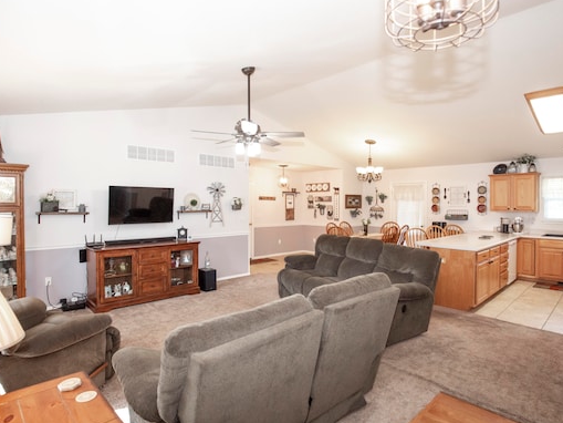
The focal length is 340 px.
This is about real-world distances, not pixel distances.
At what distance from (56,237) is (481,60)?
6094 millimetres

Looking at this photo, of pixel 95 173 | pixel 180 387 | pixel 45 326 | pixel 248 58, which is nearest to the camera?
pixel 180 387

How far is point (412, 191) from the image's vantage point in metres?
8.18

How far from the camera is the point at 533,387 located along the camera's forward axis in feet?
8.66

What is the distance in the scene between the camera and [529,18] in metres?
3.29

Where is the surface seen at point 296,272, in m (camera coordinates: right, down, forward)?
(0.22, 0.80, 4.46)

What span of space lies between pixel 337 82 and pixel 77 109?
147 inches

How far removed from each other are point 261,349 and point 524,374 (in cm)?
262

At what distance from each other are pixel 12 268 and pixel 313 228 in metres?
6.62

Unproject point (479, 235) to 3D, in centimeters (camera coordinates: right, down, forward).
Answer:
(360, 43, 594)

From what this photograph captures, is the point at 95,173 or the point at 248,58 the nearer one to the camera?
the point at 248,58

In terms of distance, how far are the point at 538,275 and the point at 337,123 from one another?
15.1 ft

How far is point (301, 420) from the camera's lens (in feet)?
6.56

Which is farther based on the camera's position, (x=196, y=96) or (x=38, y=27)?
(x=196, y=96)

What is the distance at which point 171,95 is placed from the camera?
191 inches

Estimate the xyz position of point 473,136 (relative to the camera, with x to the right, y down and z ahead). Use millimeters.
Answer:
(3476, -1347, 5863)

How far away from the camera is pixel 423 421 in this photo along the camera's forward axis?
153 centimetres

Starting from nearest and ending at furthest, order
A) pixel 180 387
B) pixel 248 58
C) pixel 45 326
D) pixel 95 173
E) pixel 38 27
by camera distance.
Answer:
pixel 180 387
pixel 38 27
pixel 45 326
pixel 248 58
pixel 95 173

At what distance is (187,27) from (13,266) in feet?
12.2

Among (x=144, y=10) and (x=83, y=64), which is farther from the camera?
(x=83, y=64)

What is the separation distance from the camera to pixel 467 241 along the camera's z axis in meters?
4.90

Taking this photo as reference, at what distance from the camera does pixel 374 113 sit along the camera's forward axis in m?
5.87

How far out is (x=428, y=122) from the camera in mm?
5753
